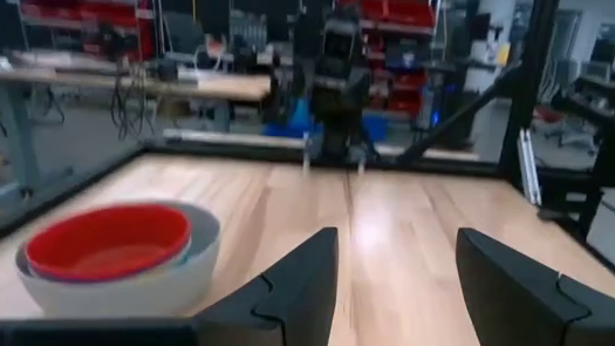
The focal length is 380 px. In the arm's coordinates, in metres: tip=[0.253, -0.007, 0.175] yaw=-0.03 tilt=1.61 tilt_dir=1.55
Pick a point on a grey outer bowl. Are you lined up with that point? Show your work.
Grey outer bowl: pixel (127, 284)
Going straight down, the gripper lands: below the picture
Error right in the picture ≈ -0.176 m
Error up in the picture ≈ 0.144 m
Picture right, in the arm's axes = (cos(yaw), sin(yaw)) = (cos(-0.03), sin(-0.03)) = (1.000, -0.030)
Picture up, in the arm's axes = (-sin(yaw), cos(yaw)) = (0.030, 1.000)
Move = error right · picture right + error up · picture up = -0.176 · (1.000, -0.030) + 0.144 · (0.030, 1.000) = (-0.172, 0.149) m
Target = tip + move = (0.253, -0.007) + (-0.172, 0.149) = (0.081, 0.142) m
Length of the move = √((-0.172)² + 0.149²) = 0.228 m
Lined up (within 0.02 m)? 0.228 ≥ 0.02, so no
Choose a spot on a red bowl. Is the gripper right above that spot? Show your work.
Red bowl: pixel (108, 241)
Going straight down, the gripper lands: below the picture
Error right in the picture ≈ -0.247 m
Error up in the picture ≈ 0.230 m
Picture right, in the arm's axes = (cos(yaw), sin(yaw)) = (cos(-0.03), sin(-0.03)) = (1.000, -0.030)
Picture up, in the arm's axes = (-sin(yaw), cos(yaw)) = (0.030, 1.000)
Move = error right · picture right + error up · picture up = -0.247 · (1.000, -0.030) + 0.230 · (0.030, 1.000) = (-0.240, 0.237) m
Target = tip + move = (0.253, -0.007) + (-0.240, 0.237) = (0.013, 0.230) m
Length of the move = √((-0.240)² + 0.237²) = 0.337 m
Lined up (within 0.02 m)? 0.337 ≥ 0.02, so no
